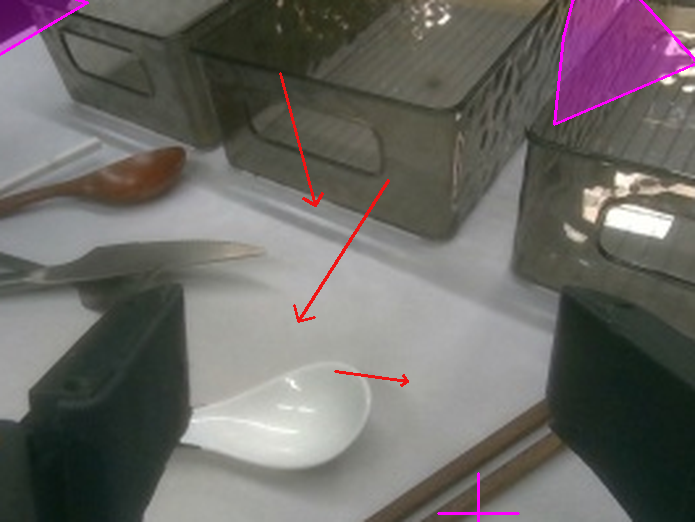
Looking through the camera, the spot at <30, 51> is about 49.0 cm away.
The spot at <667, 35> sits 39.4 cm from the camera.
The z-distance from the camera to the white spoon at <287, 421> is 23.0 cm.
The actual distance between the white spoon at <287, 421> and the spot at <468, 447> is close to 7.2 cm.
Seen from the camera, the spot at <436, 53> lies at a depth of 41.3 cm.
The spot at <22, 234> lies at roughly 32.6 cm from the camera.
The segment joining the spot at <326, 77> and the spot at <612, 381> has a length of 35.7 cm.
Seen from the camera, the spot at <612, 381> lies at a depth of 8.5 cm.
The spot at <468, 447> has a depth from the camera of 21.7 cm.
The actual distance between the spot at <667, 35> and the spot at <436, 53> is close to 15.1 cm.
